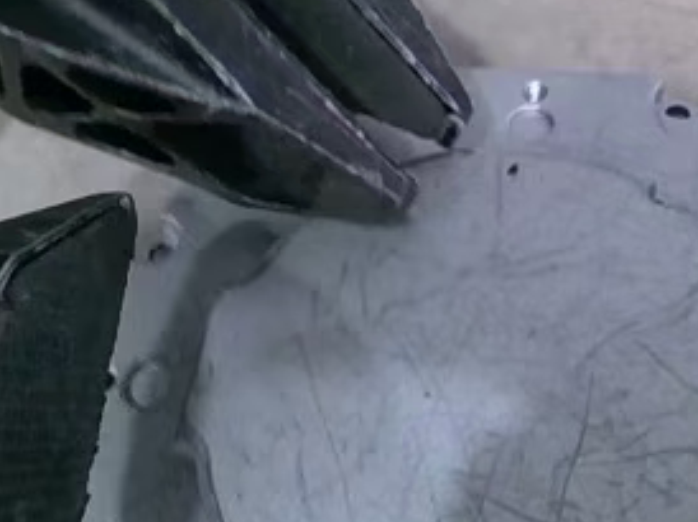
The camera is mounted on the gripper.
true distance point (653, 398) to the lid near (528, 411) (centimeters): 1.1
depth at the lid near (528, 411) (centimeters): 9.5
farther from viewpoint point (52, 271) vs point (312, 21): point (312, 21)
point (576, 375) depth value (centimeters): 9.6
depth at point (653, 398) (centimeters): 9.3
